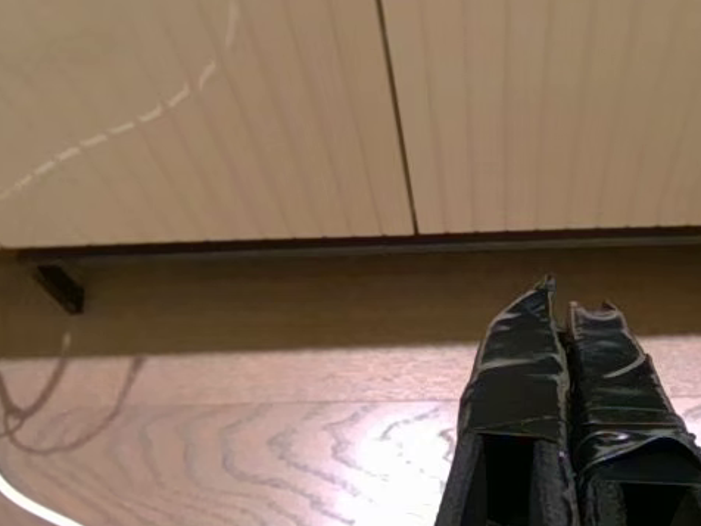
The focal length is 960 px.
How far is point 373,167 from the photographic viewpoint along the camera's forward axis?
63.7 centimetres

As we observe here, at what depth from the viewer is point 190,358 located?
0.840 m

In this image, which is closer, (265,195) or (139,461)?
(265,195)

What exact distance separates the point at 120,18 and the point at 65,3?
2.6 cm

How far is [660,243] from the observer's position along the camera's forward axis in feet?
2.658

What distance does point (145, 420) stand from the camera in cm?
82.2

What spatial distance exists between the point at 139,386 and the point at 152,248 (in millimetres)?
126

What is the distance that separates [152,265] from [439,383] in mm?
281

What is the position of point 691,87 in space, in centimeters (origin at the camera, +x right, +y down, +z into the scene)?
(19.7, -10.1, 54.9)

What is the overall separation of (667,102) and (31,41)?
0.353m

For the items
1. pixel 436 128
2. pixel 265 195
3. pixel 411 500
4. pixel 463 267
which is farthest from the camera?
pixel 463 267

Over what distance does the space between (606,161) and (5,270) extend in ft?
1.829

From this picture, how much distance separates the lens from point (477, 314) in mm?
815

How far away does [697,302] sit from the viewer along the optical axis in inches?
30.88

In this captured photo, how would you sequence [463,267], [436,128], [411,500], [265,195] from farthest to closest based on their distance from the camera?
[463,267], [411,500], [265,195], [436,128]

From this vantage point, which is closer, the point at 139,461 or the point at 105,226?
the point at 105,226

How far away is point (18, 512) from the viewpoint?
803 mm

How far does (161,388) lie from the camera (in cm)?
83.2

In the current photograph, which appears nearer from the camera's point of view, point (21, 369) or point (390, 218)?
point (390, 218)

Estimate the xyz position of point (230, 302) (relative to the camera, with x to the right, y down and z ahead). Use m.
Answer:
(-0.102, 0.037, 0.857)

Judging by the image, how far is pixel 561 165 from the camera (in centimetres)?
62.8

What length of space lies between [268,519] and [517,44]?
0.433 m

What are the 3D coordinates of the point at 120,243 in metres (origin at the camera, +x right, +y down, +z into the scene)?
(-0.168, -0.012, 0.739)
